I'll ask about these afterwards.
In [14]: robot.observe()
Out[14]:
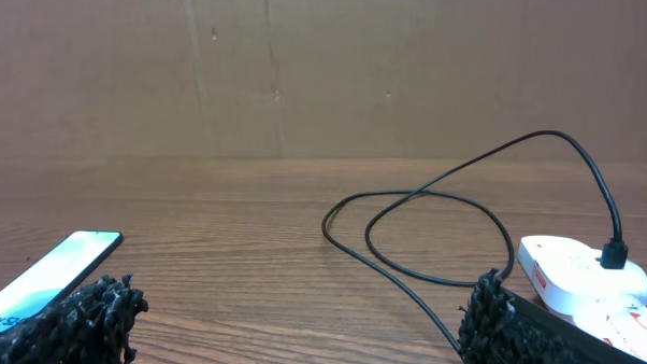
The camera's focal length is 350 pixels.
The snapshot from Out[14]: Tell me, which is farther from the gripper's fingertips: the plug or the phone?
phone
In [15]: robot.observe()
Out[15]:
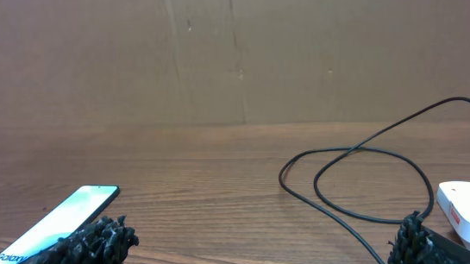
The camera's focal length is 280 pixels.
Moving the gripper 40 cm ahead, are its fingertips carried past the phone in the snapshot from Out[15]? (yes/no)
yes
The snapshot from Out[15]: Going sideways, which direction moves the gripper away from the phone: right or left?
right
